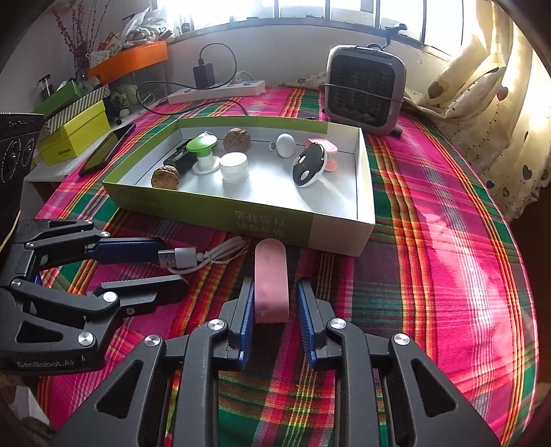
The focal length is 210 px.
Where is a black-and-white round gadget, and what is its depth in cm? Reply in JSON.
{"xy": [309, 165], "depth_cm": 17.4}
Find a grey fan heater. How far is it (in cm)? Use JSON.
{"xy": [365, 89], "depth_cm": 22.4}
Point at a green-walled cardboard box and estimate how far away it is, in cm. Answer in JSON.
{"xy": [241, 213], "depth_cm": 13.4}
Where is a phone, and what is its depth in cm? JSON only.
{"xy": [107, 148], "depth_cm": 28.1}
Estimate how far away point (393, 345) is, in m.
0.061
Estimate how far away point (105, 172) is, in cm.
24.1
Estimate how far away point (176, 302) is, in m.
0.111
